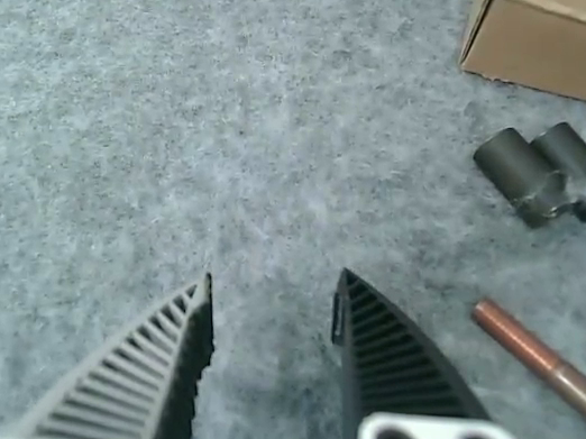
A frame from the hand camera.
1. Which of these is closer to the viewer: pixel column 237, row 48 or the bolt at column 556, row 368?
the bolt at column 556, row 368
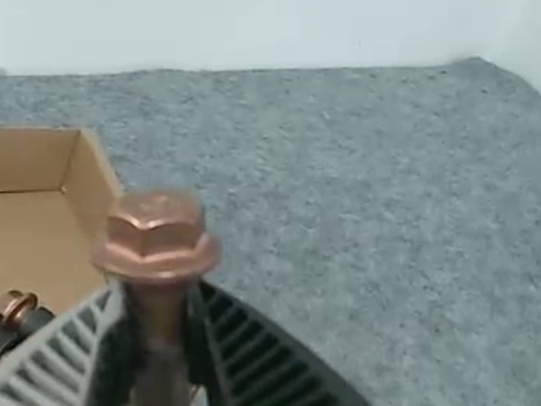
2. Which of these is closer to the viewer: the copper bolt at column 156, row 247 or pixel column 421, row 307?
the copper bolt at column 156, row 247
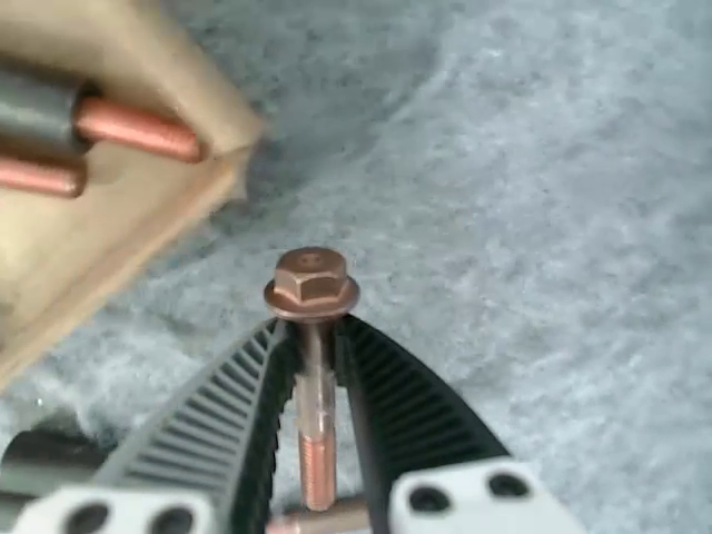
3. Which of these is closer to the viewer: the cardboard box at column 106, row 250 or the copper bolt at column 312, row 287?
the copper bolt
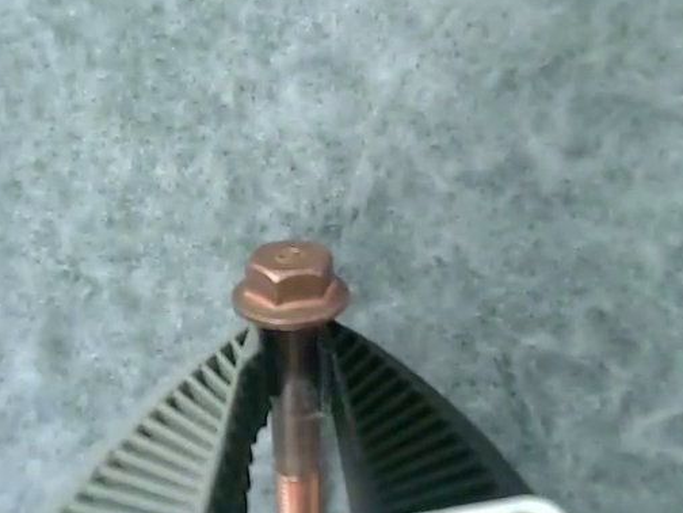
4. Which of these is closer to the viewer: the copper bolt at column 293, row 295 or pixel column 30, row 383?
the copper bolt at column 293, row 295
